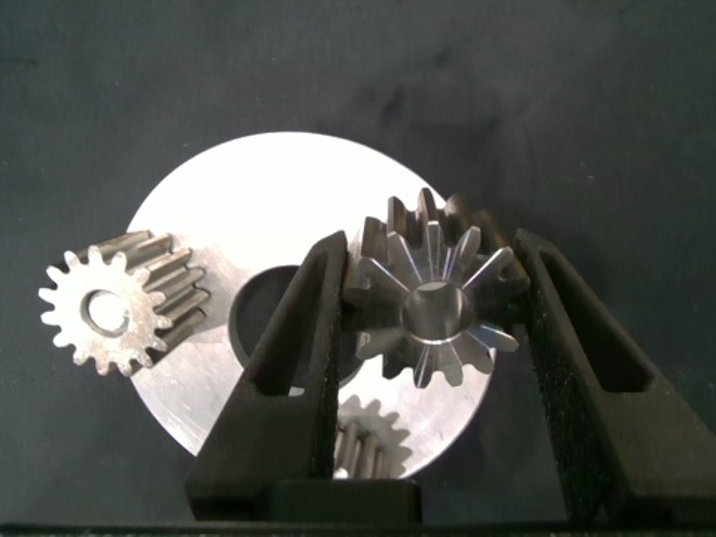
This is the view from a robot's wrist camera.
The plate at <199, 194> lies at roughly 0.16 metres from the camera.
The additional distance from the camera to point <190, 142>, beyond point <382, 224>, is 0.06 metres.
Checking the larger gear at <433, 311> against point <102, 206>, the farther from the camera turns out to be point <102, 206>.
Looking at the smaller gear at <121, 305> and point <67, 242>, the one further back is point <67, 242>.
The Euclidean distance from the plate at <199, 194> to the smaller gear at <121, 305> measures 0.04 metres.
